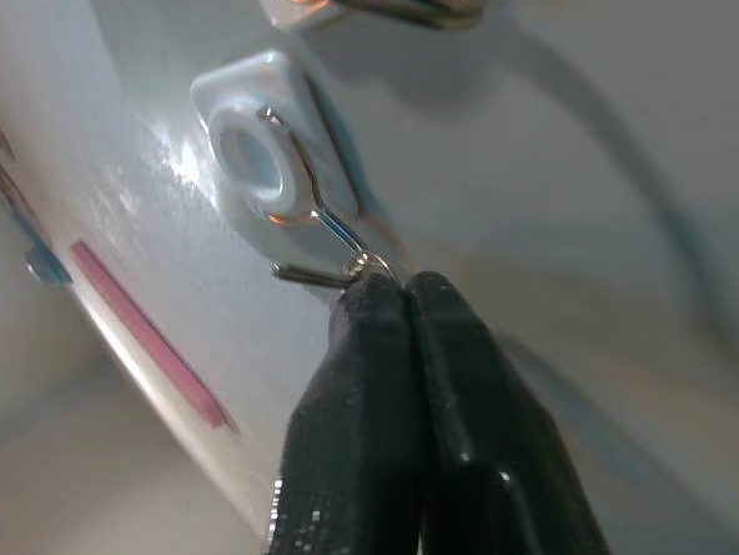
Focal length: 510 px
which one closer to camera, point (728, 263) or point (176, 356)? point (728, 263)
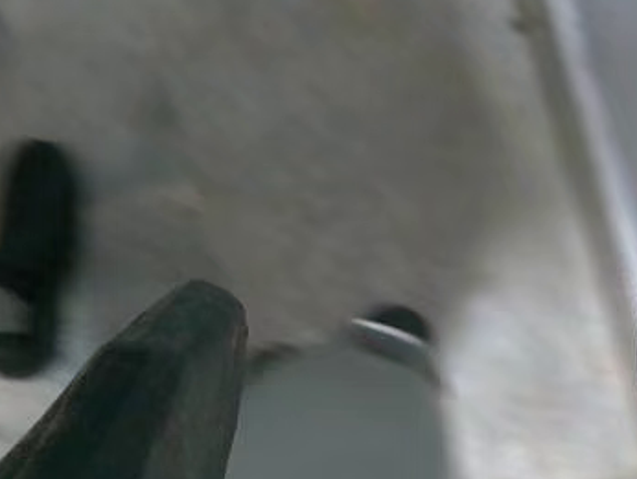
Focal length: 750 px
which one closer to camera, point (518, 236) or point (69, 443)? point (69, 443)
